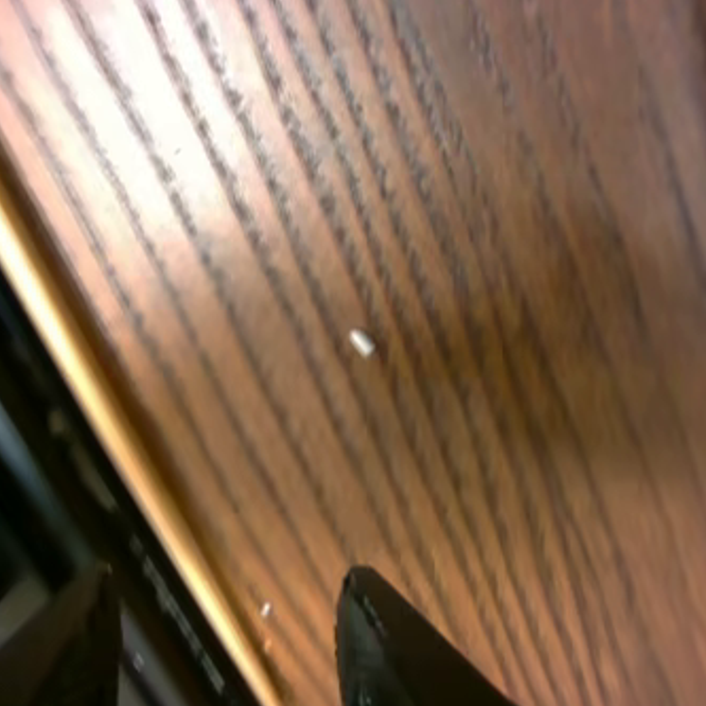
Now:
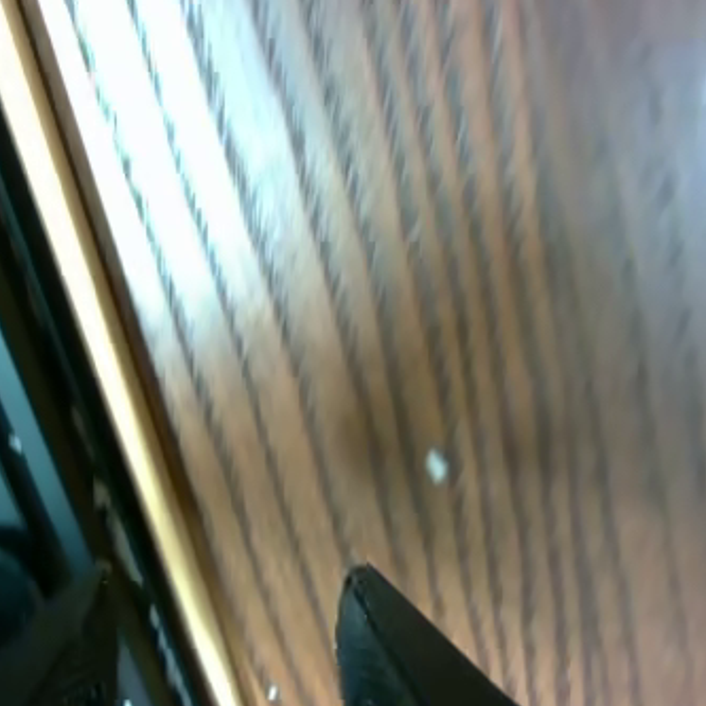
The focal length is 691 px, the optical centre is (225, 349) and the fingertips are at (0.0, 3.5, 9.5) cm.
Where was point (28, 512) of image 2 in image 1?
out of view
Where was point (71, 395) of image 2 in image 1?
[7, 332]
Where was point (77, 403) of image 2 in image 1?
[15, 338]
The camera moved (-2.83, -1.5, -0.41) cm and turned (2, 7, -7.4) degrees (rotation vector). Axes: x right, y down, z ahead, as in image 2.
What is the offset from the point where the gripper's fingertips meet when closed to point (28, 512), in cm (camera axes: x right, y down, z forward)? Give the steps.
Same point in image 1: out of view, so can't triangulate
Estimated depth ≈ 13.4 cm
Right of the camera = (x - centre x) × depth / focal length = (28 - 225) × 13.4 / 691 = -3.8 cm
Down from the camera = (y - centre y) × depth / focal length = (512 - 349) × 13.4 / 691 = 3.2 cm
From the fingertips = (right, down, depth) - fingertips = (-3.8, 3.2, 13.4) - (0.0, 3.5, 9.5) = (-3.8, -0.3, 3.9) cm
Between the fingers? no
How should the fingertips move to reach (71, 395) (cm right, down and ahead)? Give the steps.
Same point in image 1: (7, 332)
Lens distortion: small
Without the rotation = (7, 332) rotated by (-2, -7, 7.4) degrees = (-87, 321)
Parallax in x = -87 - 71 = -158 px
Pixels from centre = -87 - 225 = -312 px
Depth = (focal length × move right - pixels from centre × move ahead) / parallax = (691 × (-2.83) - (-312) × (-0.41)) / (-158) = (-1955.53 - 127.92) / (-158) = -2083.45 / (-158) = 13.2 cm
Right of the camera = (x - centre x) × depth / focal length = (71 - 225) × 13.2 / 691 = -2.9 cm
Down from the camera = (y - centre y) × depth / focal length = (395 - 349) × 13.2 / 691 = 0.9 cm
From the fingertips = (right, down, depth) - fingertips = (-2.9, 0.9, 13.2) - (0.0, 3.5, 9.5) = (-2.9, -2.6, 3.7) cm
Between the fingers? no
